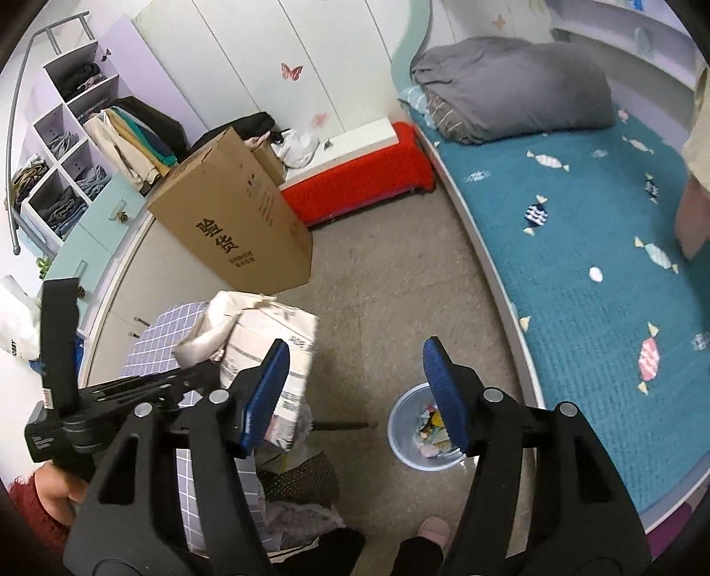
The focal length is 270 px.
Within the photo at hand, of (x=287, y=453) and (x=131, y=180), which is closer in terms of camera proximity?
(x=287, y=453)

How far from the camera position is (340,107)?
1.369m

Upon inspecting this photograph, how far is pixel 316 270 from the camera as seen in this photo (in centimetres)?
146.1

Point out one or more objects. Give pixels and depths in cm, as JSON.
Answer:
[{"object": "pale blue wastebasket", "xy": [402, 426], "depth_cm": 69.4}, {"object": "cardboard box", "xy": [231, 217], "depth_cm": 106.6}, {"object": "red bench", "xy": [355, 186], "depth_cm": 139.1}]

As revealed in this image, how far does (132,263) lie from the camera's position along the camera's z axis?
85.6 centimetres

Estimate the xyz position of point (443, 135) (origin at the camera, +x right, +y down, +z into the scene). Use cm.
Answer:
(33.5, -53.6, 93.4)

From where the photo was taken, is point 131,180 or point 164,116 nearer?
point 131,180

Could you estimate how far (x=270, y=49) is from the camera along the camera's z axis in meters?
1.036

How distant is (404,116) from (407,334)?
4.062ft

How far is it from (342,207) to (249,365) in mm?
1375

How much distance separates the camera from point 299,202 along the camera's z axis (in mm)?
1439

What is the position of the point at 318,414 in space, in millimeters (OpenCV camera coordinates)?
(-156, 564, 984)

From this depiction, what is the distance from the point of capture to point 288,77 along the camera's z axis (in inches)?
46.65

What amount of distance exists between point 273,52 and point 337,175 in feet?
2.666

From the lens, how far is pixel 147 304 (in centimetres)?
89.3

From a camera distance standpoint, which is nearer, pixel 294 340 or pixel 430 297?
pixel 294 340

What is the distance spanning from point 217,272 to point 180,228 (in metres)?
0.345

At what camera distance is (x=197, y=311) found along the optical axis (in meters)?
0.504
